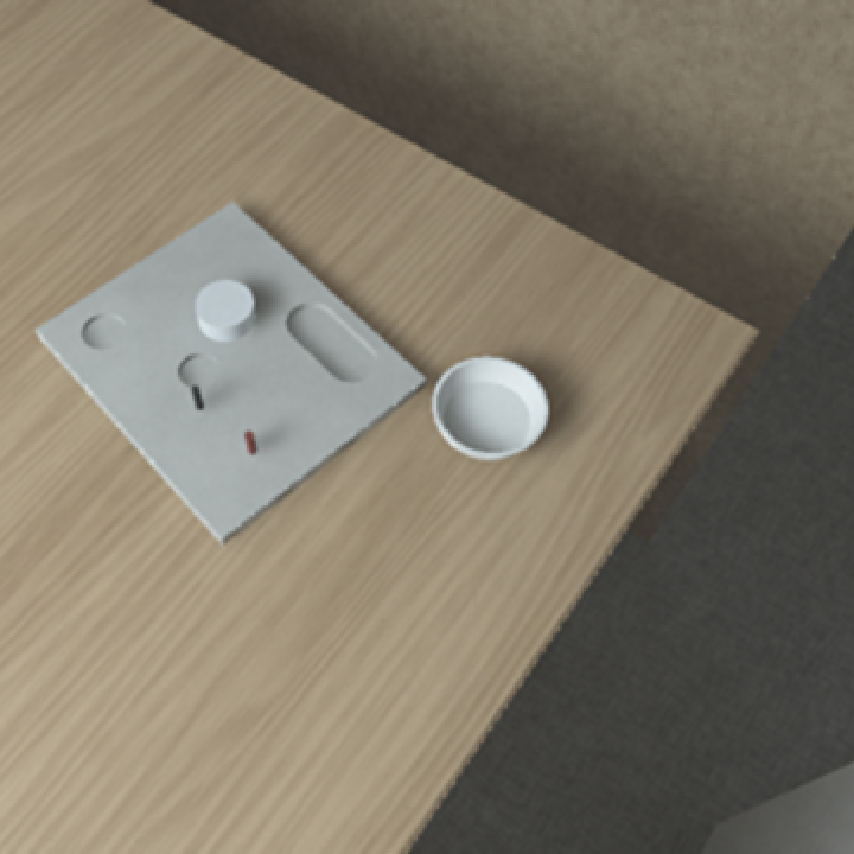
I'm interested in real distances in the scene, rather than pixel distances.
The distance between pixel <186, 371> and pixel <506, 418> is 18 cm.
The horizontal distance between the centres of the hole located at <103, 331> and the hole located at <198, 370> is 6 cm.
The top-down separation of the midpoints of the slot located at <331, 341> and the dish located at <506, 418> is 10 cm.
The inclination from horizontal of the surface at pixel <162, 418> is 0°.
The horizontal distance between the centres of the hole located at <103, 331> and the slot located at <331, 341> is 13 cm.
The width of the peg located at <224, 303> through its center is 3 cm.
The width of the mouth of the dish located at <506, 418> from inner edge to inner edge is 6 cm.
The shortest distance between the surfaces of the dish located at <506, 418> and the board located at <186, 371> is 1 cm.
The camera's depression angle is 61°.
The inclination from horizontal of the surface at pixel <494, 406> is 0°.
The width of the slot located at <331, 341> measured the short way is 3 cm.
